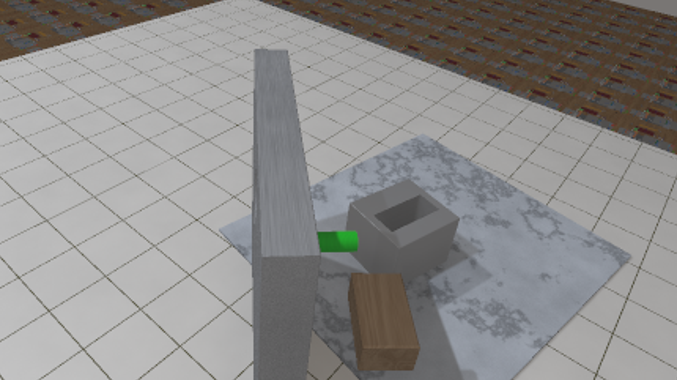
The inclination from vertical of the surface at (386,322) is 90 degrees.
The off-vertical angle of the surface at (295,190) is 90 degrees.
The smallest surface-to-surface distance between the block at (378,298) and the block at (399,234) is 0.4 centimeters.
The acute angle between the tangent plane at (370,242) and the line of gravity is 0 degrees.
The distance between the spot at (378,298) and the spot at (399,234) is 5.7 centimeters.
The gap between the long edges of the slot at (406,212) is 2.4 centimeters.
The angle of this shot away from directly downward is 52 degrees.
